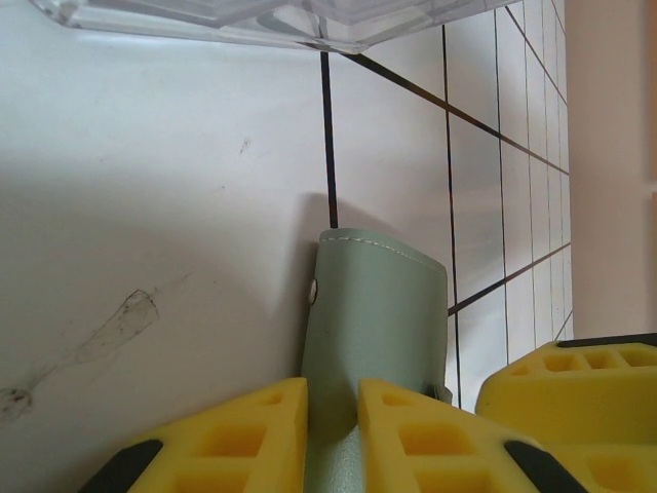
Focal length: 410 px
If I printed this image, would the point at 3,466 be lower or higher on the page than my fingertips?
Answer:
Lower
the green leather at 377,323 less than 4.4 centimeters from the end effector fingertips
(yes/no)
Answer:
Yes
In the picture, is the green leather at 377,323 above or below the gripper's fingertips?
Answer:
Above
